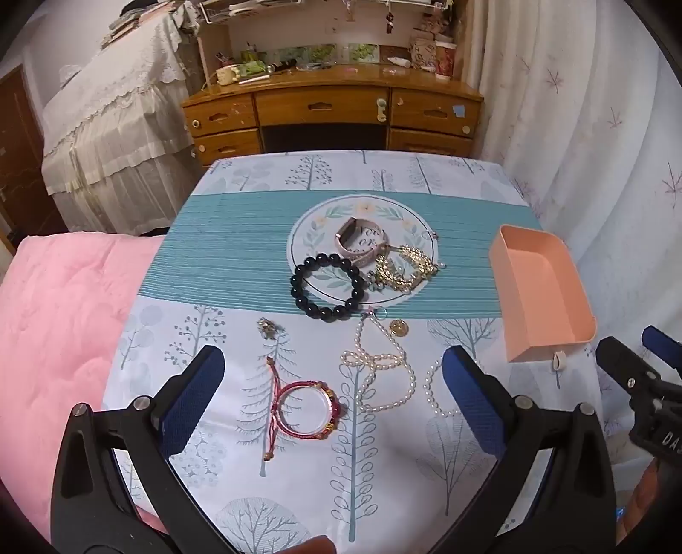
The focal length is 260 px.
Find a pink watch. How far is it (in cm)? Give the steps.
Position in the image: (373, 237)
Opposite edges: (342, 225), (377, 255)
Size in pixels = sqrt((377 - 342)^2 + (255 - 225)^2) = 46 px
Real size: about 6.0 cm
Distance = focal length * real size / size in pixels = 260 * 6.0 / 46 = 33.9 cm
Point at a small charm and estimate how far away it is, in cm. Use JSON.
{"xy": [399, 327], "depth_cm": 27.4}
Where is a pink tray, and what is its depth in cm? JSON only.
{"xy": [548, 316], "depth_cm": 26.2}
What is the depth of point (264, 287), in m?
0.319
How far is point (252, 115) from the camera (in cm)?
87.1
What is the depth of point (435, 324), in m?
0.277
